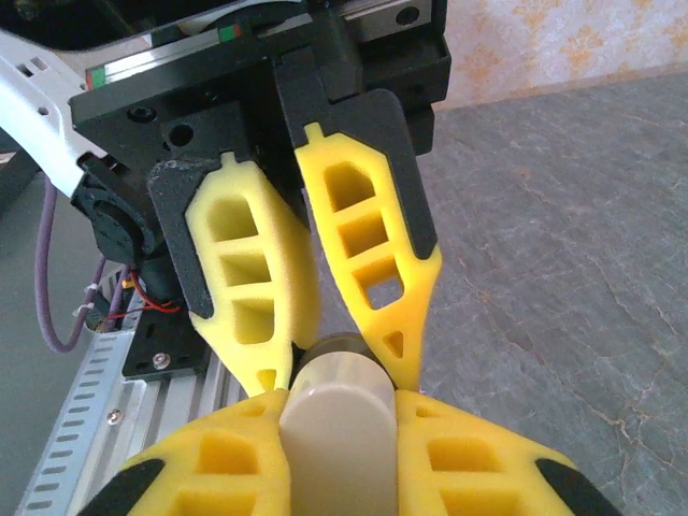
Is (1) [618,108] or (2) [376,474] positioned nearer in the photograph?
(2) [376,474]

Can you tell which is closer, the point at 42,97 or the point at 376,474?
the point at 376,474

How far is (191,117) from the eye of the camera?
0.338ft

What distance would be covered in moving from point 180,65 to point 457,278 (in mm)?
302

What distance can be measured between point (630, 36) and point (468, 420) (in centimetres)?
71.1

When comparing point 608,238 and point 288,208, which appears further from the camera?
point 608,238

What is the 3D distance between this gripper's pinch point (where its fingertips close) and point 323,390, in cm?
2.5

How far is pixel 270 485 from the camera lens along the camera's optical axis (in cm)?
5.7

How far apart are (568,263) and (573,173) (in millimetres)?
134

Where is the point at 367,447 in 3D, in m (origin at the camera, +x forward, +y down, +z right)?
(0.072, 0.033, 0.003)

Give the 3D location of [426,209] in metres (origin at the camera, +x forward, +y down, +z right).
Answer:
(0.094, -0.010, 0.017)

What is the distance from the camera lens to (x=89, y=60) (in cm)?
28.8

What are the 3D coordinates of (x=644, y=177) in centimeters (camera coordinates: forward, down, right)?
(41.5, -7.6, 29.5)

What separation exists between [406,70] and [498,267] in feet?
0.911

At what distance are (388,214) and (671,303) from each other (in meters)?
0.321

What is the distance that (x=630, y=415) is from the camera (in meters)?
0.260

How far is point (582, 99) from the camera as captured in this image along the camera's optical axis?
54.3 centimetres

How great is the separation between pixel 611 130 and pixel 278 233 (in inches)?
20.38

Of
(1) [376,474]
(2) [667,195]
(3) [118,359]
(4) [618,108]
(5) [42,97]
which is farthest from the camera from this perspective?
(4) [618,108]

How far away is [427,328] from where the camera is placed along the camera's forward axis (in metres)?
0.331

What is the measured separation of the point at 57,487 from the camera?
0.938 feet

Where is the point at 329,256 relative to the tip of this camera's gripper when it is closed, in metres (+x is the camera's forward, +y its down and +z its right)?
(0.003, -0.035, -0.005)

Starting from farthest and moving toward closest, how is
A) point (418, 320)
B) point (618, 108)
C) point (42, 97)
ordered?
1. point (618, 108)
2. point (42, 97)
3. point (418, 320)

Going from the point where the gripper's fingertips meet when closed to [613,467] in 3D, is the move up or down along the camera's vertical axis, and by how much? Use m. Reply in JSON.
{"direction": "down", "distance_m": 0.088}

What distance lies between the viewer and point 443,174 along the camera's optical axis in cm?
47.2

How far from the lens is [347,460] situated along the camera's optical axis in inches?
2.86

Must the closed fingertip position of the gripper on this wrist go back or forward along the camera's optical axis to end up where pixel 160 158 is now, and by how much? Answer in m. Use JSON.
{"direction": "forward", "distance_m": 0.026}
